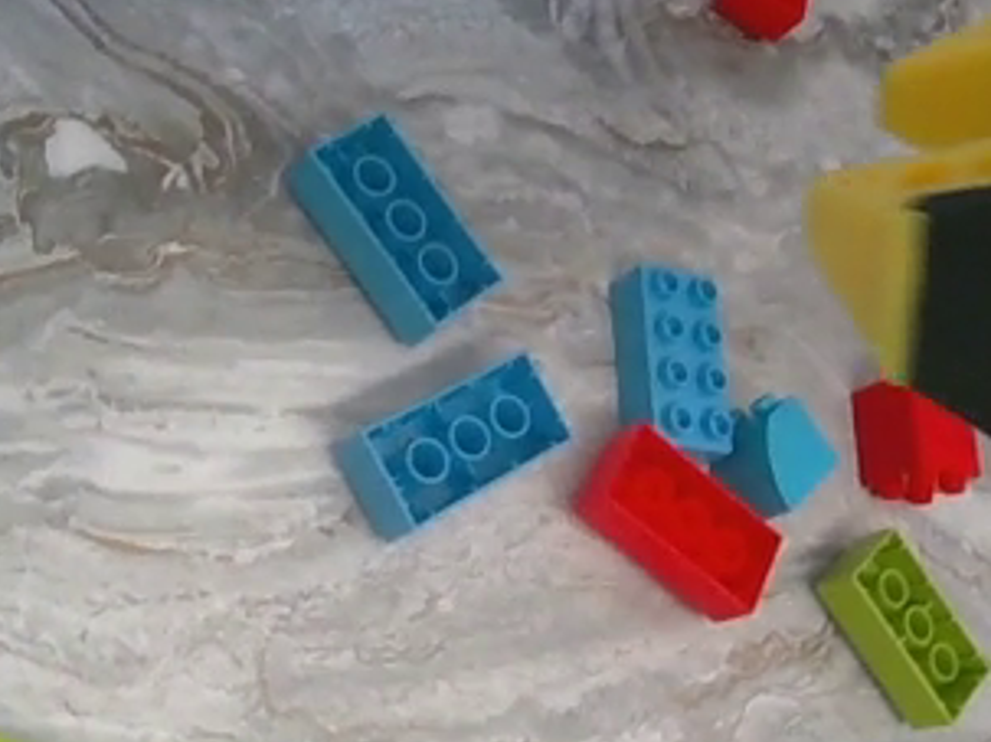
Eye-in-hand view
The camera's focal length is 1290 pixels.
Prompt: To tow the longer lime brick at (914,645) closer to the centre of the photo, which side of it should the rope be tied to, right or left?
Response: Left.

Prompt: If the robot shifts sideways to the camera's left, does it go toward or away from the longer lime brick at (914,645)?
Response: Away from.

